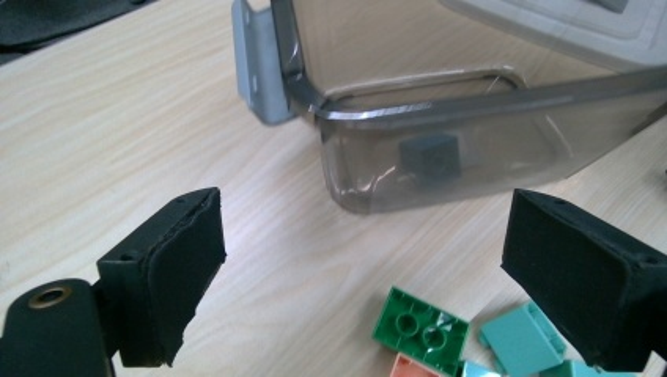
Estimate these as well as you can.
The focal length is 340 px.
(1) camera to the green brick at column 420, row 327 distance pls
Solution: 7.7 inches from the camera.
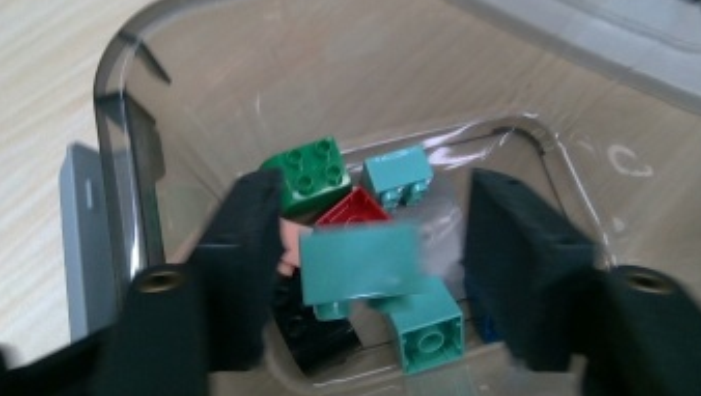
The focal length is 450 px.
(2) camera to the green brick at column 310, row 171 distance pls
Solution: 9.5 inches from the camera.
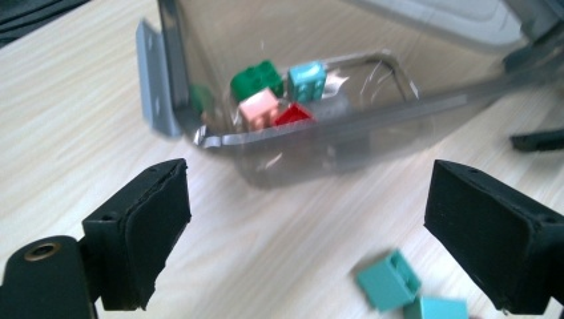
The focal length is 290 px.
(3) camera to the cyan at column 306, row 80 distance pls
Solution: 10.5 inches from the camera.
